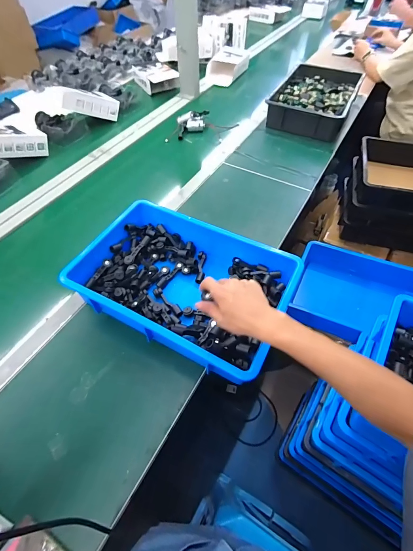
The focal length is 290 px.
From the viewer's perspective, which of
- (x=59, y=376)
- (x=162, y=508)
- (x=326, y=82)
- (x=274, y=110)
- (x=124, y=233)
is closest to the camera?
(x=59, y=376)

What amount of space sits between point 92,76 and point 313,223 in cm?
118.4

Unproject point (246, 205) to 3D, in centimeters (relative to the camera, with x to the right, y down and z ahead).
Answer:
(12.2, -21.7, 88.3)

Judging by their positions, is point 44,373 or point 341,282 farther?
point 341,282

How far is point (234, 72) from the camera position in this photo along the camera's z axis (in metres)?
1.309

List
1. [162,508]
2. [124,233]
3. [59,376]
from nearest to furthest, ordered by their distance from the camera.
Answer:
[59,376] → [124,233] → [162,508]

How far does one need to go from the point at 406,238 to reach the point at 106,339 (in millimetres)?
1003

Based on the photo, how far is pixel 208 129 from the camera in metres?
1.086

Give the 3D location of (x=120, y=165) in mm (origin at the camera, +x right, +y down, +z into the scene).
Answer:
(-286, -364, 944)

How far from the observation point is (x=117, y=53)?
1.478m

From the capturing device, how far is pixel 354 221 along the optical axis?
98.5 cm

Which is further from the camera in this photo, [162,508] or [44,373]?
[162,508]

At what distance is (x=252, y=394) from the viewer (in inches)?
47.17

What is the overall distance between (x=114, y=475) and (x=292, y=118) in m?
1.118

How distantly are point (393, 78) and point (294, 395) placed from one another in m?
1.456

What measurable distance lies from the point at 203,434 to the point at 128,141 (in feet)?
3.738

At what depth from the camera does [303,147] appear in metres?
0.988

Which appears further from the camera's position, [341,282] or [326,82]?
[326,82]

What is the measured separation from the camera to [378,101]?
1474mm

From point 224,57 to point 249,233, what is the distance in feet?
3.363

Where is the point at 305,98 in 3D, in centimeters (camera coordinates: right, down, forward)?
(38.0, -68.1, 109.8)

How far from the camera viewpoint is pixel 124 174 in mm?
925

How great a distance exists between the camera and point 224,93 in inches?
54.13
